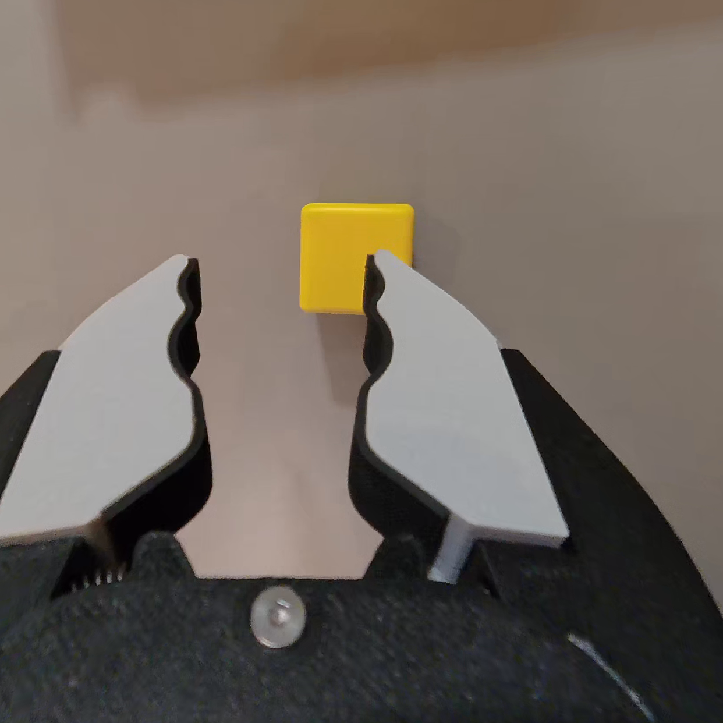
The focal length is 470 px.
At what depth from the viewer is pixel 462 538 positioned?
0.069 metres

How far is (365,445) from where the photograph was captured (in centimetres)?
7.7

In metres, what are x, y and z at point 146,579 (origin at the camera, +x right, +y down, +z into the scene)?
(-0.026, 0.026, 0.057)

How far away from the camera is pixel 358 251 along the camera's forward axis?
172 millimetres

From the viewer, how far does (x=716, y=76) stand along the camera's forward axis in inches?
7.53

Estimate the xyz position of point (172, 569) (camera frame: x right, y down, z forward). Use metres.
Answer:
(-0.023, 0.025, 0.058)

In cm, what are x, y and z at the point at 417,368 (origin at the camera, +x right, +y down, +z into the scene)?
(1.0, 0.1, 9.2)

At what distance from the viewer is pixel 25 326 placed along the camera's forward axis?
0.739 ft

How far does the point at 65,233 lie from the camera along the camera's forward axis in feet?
0.691

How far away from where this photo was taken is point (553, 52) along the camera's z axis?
0.618 ft

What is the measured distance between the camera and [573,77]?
0.191m

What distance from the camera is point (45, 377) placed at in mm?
78
